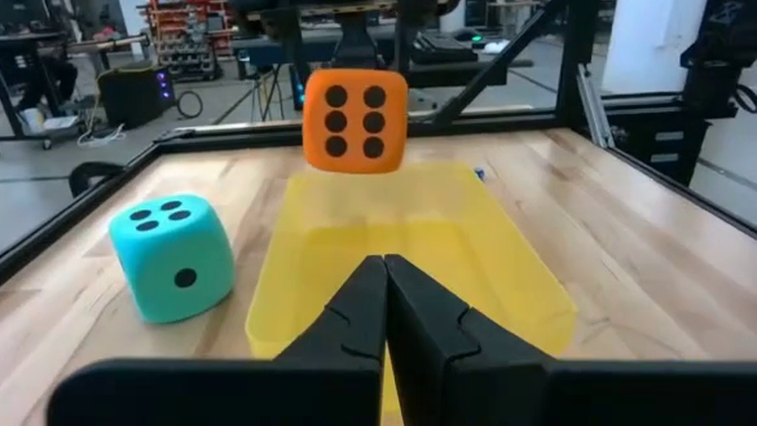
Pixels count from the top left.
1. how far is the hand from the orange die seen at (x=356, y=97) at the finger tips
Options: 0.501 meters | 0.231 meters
0.231 meters
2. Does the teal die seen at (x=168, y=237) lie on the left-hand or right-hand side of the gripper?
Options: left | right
left
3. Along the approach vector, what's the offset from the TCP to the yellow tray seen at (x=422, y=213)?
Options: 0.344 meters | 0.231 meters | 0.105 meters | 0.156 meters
0.344 meters
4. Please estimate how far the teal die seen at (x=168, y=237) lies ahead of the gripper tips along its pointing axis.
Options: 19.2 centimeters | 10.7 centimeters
19.2 centimeters
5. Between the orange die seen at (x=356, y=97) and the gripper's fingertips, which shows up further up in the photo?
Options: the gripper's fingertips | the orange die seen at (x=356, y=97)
the orange die seen at (x=356, y=97)
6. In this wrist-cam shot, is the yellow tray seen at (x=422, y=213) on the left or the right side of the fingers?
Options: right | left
right
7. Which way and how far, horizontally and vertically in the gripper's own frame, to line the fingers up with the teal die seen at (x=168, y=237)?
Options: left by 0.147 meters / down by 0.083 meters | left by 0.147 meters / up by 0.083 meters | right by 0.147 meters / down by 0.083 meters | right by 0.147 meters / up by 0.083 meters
left by 0.147 meters / down by 0.083 meters
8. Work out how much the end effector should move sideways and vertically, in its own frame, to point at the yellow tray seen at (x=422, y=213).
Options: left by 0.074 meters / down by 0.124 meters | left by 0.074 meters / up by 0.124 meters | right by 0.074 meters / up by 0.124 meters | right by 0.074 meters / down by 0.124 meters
right by 0.074 meters / down by 0.124 meters
